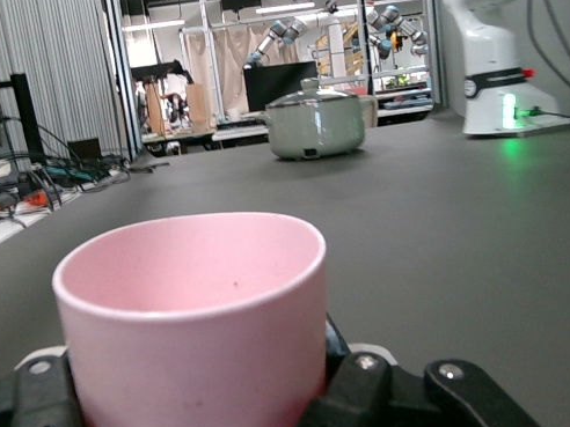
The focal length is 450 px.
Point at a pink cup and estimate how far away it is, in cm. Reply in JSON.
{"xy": [191, 315], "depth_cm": 8.5}
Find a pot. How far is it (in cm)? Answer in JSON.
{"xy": [315, 123], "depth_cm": 105.5}
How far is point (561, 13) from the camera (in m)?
0.987
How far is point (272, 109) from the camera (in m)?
1.117
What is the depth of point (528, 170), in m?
0.653
